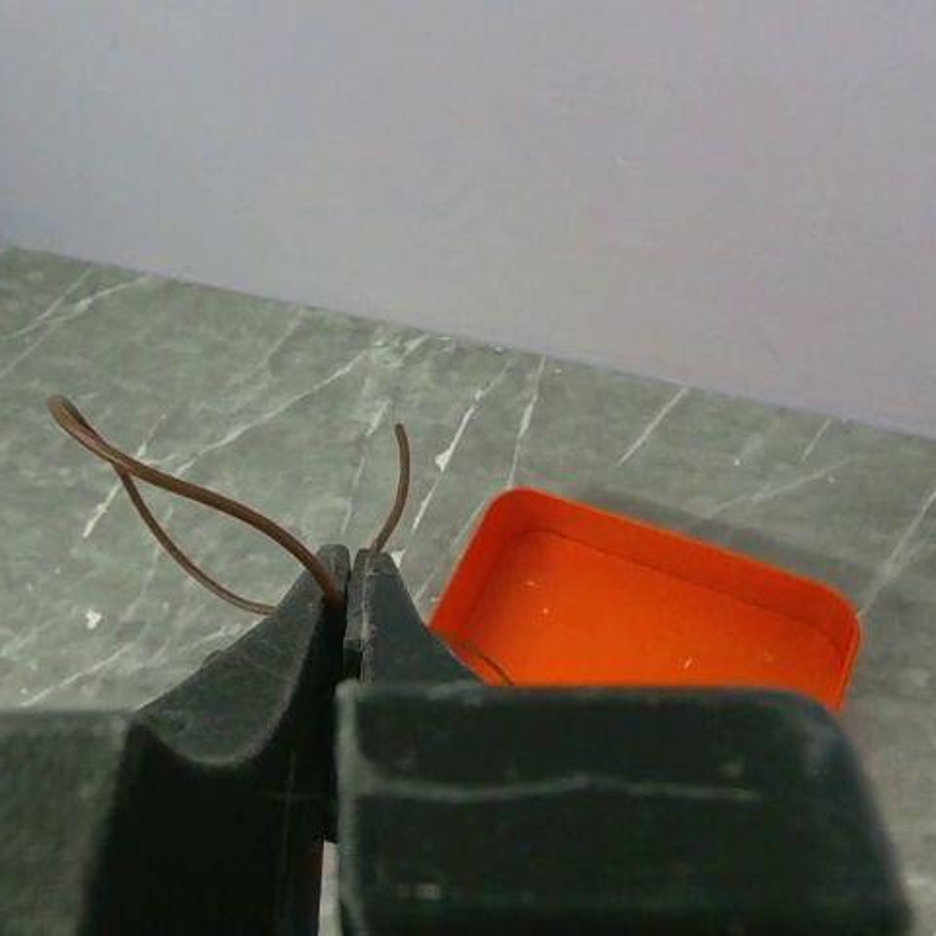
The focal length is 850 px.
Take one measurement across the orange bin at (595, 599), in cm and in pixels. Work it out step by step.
Actual span ≈ 19.7 cm
Edge pixels: (456, 567), (843, 688)
Span in pixels = √((843 − 456)² + (688 − 567)²) = 405 px
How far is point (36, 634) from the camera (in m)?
0.56
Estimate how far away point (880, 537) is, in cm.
43.8
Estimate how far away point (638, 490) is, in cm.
49.0
